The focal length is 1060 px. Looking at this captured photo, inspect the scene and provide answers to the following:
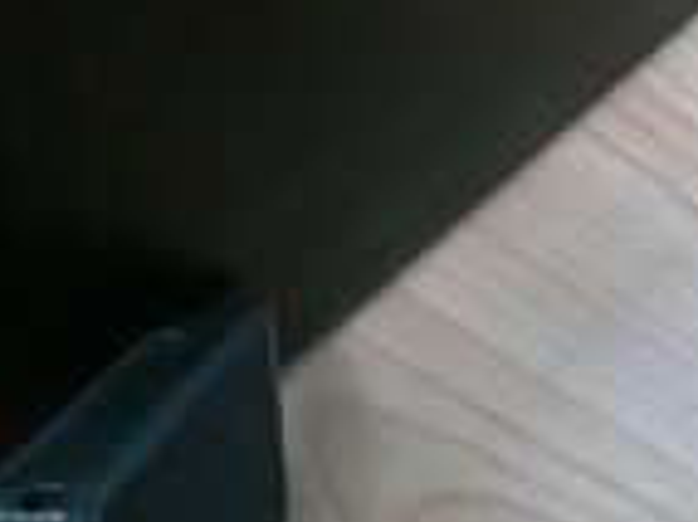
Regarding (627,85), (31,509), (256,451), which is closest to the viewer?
(31,509)

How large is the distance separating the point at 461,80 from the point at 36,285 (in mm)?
44

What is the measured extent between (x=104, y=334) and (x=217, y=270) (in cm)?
1.3

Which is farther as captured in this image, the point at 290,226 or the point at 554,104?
the point at 554,104

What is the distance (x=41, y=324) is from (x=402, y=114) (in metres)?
0.037

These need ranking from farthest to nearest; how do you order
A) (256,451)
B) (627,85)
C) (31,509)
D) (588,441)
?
(627,85), (588,441), (256,451), (31,509)

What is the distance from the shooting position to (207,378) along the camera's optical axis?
75mm

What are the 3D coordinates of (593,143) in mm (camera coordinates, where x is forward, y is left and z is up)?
(124, -29, 14)

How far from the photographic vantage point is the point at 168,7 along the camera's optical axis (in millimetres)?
76

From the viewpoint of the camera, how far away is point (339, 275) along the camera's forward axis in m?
0.109

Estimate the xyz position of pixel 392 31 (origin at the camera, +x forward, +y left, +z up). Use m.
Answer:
(0.093, -0.004, 0.019)

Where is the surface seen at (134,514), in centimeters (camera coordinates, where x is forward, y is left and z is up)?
(6.4, 1.2, -1.5)

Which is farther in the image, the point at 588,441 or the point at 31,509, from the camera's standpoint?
the point at 588,441

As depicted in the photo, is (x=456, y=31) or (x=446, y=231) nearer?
(x=456, y=31)

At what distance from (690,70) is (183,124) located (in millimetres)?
71

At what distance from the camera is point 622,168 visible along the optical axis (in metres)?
0.121

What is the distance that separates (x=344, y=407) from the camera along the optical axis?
11.2 centimetres

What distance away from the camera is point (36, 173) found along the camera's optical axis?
0.076 meters

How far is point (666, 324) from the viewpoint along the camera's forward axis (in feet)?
0.359

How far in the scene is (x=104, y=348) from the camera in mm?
87

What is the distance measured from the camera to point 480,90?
10.7cm

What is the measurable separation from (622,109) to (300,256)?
0.047 m
